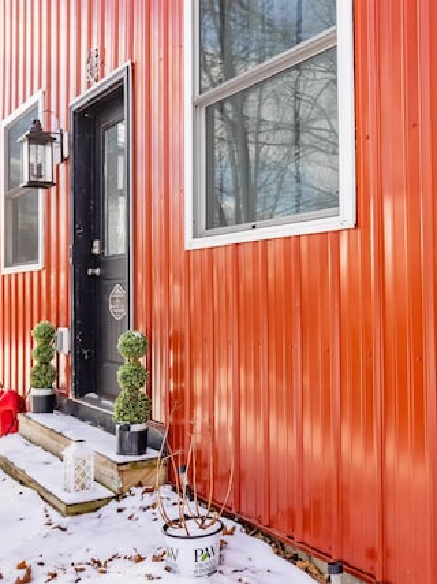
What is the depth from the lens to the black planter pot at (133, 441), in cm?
316.0
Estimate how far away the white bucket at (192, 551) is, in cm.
219.9
